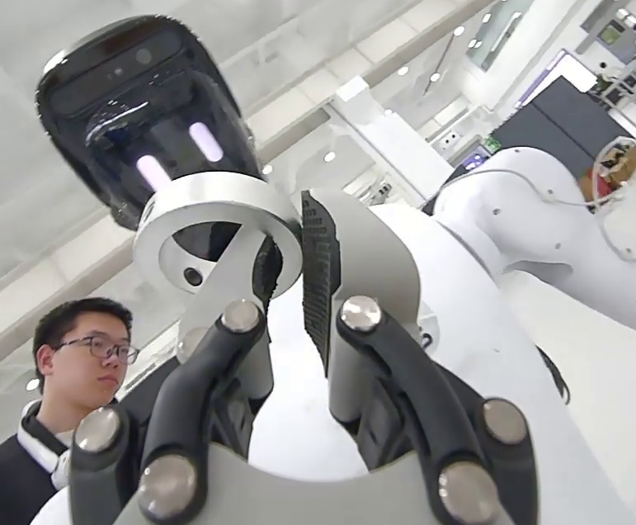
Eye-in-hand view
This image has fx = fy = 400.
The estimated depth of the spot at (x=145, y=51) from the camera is 0.29 m.
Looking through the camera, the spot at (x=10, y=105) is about 3.49 m away.
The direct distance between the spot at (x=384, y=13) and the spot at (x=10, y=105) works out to 4.68 m.
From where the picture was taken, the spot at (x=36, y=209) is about 4.49 m away.
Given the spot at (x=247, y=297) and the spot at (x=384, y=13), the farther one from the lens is the spot at (x=384, y=13).
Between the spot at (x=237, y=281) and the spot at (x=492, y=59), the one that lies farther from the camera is the spot at (x=492, y=59).
